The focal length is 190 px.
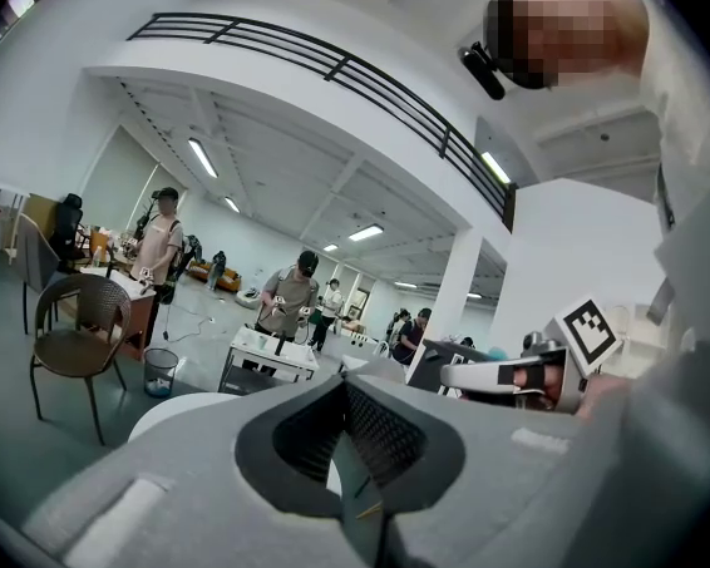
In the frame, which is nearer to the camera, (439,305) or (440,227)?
(439,305)

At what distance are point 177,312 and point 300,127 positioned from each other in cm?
338.2

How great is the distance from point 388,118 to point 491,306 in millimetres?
4573

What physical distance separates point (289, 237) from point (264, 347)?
157.39 inches

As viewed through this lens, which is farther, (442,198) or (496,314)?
(496,314)

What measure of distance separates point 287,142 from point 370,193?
1.307 meters

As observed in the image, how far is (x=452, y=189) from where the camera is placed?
181.4 cm

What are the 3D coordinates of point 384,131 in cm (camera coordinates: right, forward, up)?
(28.4, 146.0, 140.5)

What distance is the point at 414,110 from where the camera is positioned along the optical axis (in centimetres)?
174.5

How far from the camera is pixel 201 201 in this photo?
12.565 ft

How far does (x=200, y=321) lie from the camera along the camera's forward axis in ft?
8.706

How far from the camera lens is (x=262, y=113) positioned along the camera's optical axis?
1529mm

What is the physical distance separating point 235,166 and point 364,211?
259.2cm

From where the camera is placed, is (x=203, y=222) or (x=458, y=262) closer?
(x=458, y=262)

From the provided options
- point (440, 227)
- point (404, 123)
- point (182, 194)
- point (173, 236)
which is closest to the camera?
point (173, 236)

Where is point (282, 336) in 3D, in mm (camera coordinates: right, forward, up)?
(-548, 1363, -405)

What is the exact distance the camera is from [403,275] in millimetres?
4624

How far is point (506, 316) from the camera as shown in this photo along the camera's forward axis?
214.8cm

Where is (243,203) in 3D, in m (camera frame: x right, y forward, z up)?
(-2.799, 4.169, 2.049)

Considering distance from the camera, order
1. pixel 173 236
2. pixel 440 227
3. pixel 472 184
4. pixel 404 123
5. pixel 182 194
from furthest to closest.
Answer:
1. pixel 182 194
2. pixel 440 227
3. pixel 472 184
4. pixel 404 123
5. pixel 173 236

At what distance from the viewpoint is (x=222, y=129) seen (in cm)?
186.2

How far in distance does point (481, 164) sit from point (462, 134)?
522mm

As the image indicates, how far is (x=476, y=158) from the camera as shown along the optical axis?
221.6 centimetres
